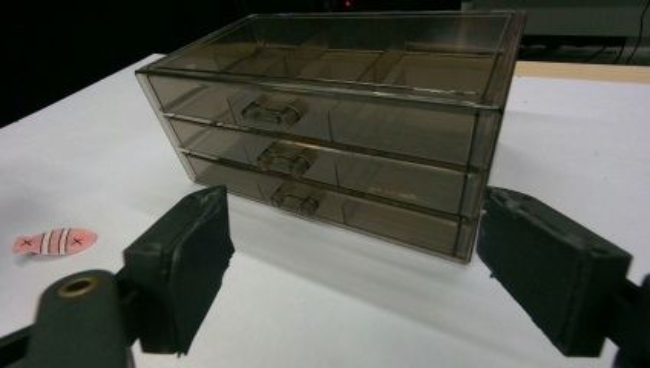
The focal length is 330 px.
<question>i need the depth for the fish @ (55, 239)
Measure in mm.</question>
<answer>Its depth is about 256 mm.</answer>
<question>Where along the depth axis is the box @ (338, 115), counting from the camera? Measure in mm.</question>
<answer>Looks like 174 mm.</answer>
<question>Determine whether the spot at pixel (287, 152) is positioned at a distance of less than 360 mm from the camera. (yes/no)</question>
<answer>yes</answer>
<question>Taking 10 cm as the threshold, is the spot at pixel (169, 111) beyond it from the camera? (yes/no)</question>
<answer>yes</answer>
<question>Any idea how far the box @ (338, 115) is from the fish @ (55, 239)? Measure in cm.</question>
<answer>Estimated: 24.3 cm.</answer>
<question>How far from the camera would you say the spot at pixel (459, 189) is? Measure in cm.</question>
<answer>16.6 cm or so.</answer>
